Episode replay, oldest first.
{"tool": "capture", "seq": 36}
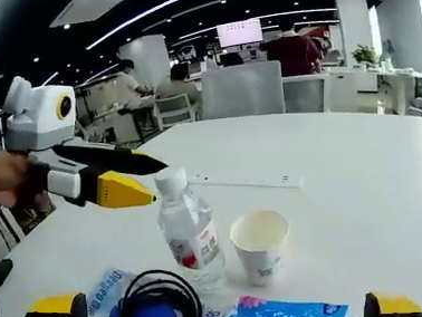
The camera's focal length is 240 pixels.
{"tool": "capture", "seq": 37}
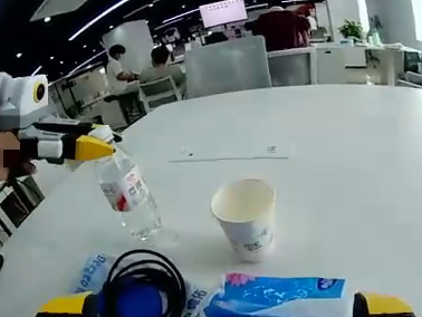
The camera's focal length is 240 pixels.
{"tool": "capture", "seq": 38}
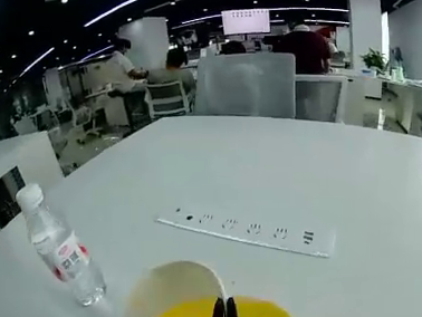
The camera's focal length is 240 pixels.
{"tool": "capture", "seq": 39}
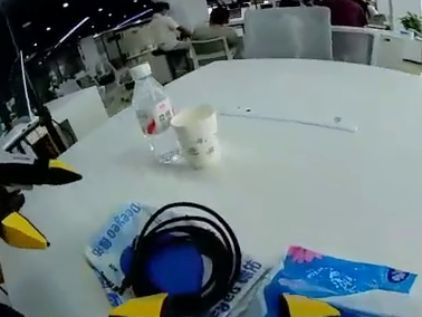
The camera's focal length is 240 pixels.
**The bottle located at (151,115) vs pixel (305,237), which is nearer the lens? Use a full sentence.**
The bottle located at (151,115) and pixel (305,237) differ in depth, and the closer of them is pixel (305,237).

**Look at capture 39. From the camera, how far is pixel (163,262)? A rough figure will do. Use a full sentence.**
The range from the camera to pixel (163,262) is 24 cm.

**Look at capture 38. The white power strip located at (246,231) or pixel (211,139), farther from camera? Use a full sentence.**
For the white power strip located at (246,231) versus pixel (211,139), the deeper object is pixel (211,139).

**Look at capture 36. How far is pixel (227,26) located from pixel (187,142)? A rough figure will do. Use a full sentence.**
Pixel (187,142) lies at a distance from pixel (227,26) of about 277 cm.

